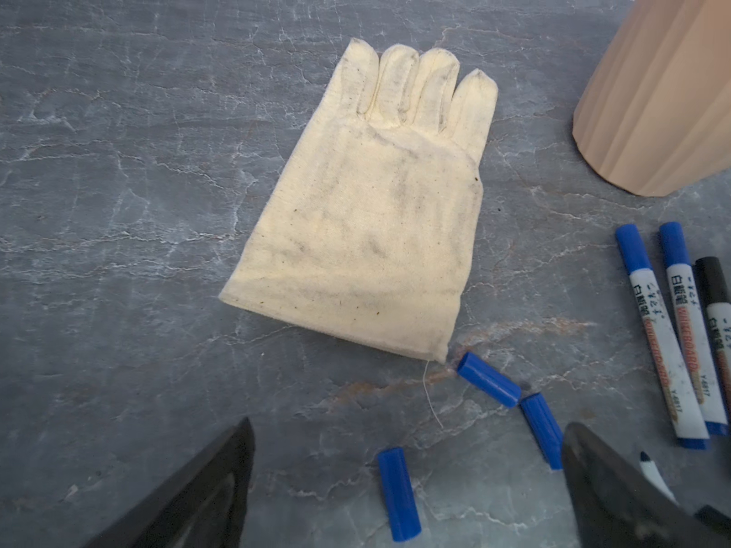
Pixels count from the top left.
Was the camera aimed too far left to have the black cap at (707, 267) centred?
yes
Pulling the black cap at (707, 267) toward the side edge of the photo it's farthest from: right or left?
left
